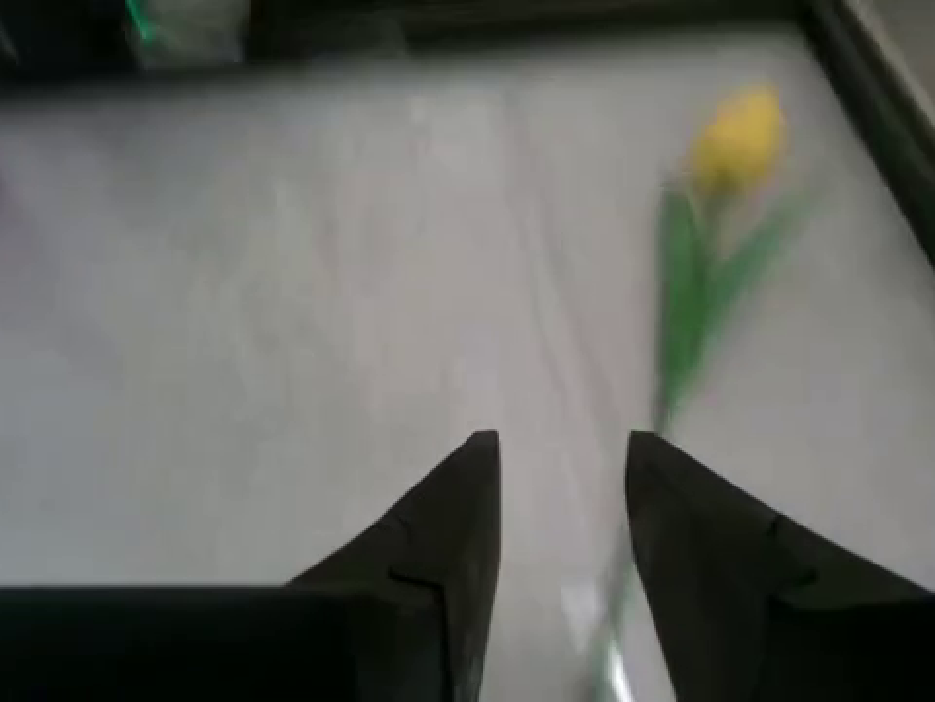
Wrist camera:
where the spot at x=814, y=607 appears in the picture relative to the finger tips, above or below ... below
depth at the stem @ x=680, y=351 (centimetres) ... 22.4
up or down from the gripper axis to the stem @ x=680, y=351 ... down
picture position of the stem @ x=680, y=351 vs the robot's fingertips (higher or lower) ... higher
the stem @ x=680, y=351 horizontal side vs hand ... right
